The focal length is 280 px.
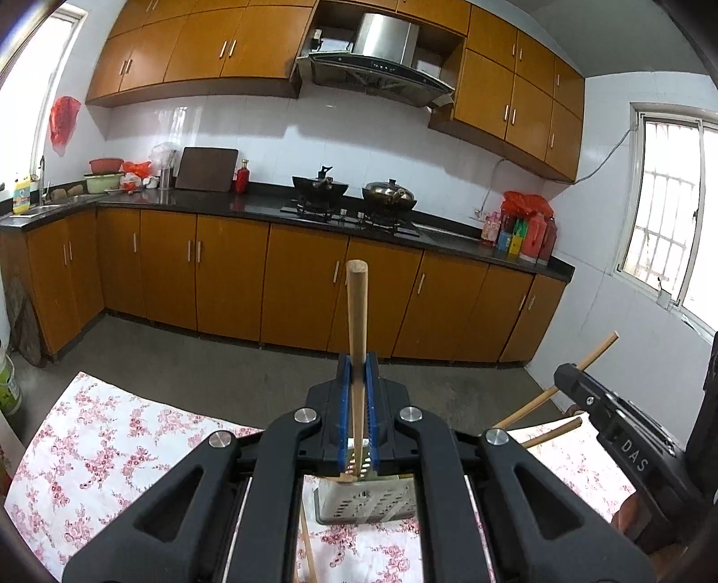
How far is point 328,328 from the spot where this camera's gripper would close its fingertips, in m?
1.346

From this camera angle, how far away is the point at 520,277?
4.803 feet

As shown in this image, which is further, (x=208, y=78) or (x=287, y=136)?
(x=287, y=136)

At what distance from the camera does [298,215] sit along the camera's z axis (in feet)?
4.142

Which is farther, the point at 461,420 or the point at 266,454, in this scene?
the point at 461,420

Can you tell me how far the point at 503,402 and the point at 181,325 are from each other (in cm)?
195.4

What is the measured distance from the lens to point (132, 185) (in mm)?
1291

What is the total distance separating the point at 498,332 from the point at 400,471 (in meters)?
1.789

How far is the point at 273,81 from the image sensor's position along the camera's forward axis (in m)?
1.117

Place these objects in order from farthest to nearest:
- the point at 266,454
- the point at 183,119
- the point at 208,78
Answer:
the point at 183,119 > the point at 208,78 > the point at 266,454

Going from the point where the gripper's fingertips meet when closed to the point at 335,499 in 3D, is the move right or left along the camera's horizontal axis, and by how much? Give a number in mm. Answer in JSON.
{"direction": "left", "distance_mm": 21}

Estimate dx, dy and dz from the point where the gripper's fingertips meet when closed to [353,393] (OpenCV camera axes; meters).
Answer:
(-0.002, 0.011, -0.012)

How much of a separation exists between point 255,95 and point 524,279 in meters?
2.060

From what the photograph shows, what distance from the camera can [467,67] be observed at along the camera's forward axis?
3.679ft

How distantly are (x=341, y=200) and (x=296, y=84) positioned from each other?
2.600 ft

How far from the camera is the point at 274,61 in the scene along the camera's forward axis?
3.348 feet

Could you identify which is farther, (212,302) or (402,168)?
(402,168)

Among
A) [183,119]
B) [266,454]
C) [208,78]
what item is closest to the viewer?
[266,454]

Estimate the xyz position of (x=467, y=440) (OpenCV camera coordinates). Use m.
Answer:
(0.034, 0.047, 0.073)

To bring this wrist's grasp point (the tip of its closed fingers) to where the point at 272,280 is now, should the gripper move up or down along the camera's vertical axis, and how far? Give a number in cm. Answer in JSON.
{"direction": "up", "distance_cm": 8.7}

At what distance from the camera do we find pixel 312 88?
1.409 meters

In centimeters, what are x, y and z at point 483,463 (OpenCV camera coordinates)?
(3.6, 4.9, 6.2)

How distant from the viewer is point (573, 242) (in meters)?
1.509

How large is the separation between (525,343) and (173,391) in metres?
2.153

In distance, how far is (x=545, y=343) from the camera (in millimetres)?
1674

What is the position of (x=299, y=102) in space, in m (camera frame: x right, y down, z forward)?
(-0.377, -1.210, 1.439)

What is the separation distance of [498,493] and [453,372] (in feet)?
5.761
